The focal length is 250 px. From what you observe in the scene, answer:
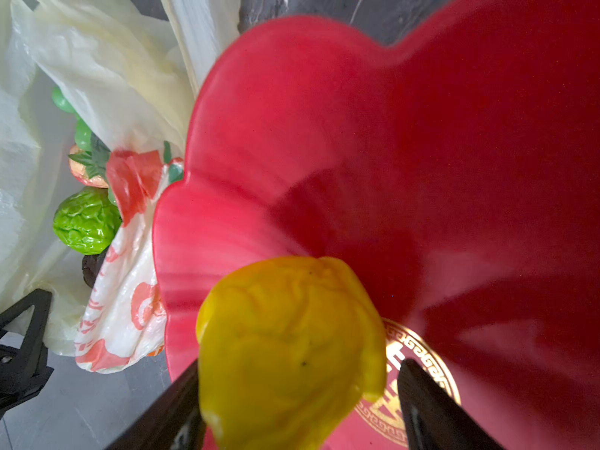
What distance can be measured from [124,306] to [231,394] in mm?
137

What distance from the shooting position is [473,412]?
0.311ft

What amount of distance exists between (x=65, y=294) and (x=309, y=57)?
0.368 meters

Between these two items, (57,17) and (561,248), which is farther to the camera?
(57,17)

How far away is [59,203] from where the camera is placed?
0.271 metres

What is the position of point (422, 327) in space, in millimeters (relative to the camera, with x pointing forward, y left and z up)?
(100, -49, -38)

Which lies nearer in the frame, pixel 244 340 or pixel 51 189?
pixel 244 340

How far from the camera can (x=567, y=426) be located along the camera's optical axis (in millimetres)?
76

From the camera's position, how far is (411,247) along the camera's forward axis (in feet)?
0.303

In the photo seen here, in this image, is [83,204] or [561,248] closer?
[561,248]

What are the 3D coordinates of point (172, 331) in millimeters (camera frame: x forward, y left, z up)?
(159, 79, -62)

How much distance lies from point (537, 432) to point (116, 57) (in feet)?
0.721

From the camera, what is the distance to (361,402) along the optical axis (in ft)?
0.417

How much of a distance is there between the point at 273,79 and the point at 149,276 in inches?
5.37

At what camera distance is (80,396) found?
54.8 cm

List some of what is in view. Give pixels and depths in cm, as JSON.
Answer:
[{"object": "yellow lemon", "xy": [288, 351], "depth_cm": 7.6}]

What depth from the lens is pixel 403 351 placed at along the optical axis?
0.108 meters

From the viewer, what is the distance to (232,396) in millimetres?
71
